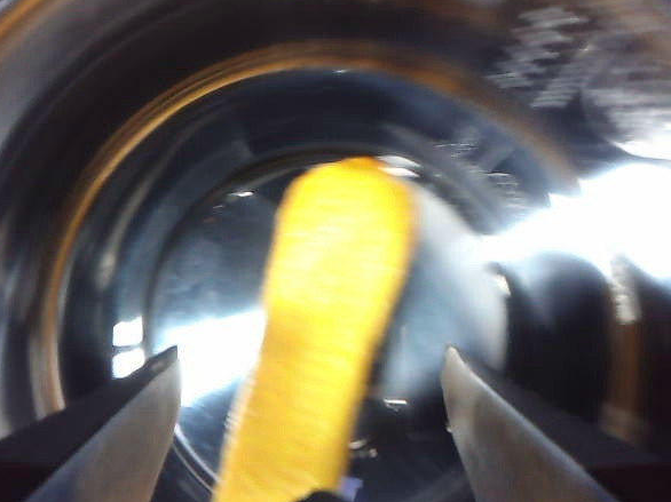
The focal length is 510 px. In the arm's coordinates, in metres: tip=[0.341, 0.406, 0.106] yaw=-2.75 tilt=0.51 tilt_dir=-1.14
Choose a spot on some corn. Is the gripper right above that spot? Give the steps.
Corn: pixel (322, 342)
Where the gripper would land: (313, 358)
Offset right in the image ≈ 0.003 m
Offset up in the image ≈ 0.004 m
Image right, in the arm's axes = (cos(yaw), sin(yaw)) = (cos(-2.75), sin(-2.75)) = (-0.924, -0.382)
Image up, in the arm's axes = (-sin(yaw), cos(yaw)) = (0.382, -0.924)
Move = offset right * image right + offset up * image up = 0.003 * (-0.924, -0.382) + 0.004 * (0.382, -0.924) = (-0.001, -0.005) m
Goal = tip + move = (0.341, 0.406) + (-0.001, -0.005) = (0.340, 0.401) m
Distance to move = sqrt((-0.001)^2 + (-0.005)^2) = 0.005 m
Lined up (within 0.02 m)? 0.005 < 0.02, so yes
